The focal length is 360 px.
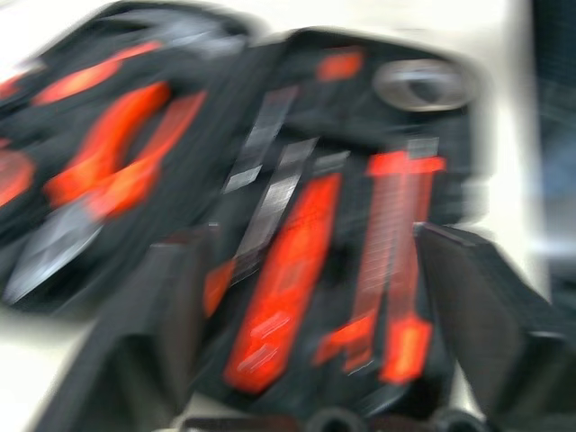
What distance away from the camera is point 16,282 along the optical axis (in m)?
0.152

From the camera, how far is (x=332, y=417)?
6.2cm

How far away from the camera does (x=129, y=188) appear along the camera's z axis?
178 millimetres

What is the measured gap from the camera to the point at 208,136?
19.5cm

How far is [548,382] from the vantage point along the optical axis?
6.3 centimetres

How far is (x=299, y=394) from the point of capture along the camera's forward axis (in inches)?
5.13

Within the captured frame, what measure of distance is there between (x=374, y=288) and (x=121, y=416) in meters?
0.116

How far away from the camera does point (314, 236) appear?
16.9 centimetres

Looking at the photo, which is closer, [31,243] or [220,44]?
[31,243]

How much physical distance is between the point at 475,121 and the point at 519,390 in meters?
0.183

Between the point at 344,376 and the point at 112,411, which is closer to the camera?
the point at 112,411

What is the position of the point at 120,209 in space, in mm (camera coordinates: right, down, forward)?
(-81, -4, 173)

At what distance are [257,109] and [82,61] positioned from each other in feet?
0.420

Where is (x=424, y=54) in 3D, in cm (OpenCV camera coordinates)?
(9.5, -11.4, 24.5)

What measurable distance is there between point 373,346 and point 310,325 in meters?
0.027

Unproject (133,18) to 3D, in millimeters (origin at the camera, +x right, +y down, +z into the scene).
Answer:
(-117, -152, 268)

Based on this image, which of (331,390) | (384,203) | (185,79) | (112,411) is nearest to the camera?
(112,411)

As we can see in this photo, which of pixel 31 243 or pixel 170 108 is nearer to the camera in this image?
pixel 31 243

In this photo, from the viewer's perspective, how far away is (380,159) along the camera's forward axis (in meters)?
0.196

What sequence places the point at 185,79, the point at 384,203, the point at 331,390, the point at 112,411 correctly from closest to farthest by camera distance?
the point at 112,411 → the point at 331,390 → the point at 384,203 → the point at 185,79

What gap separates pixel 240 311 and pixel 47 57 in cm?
22.0

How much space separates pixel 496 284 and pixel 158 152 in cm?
17.3

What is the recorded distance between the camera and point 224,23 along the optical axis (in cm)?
26.7
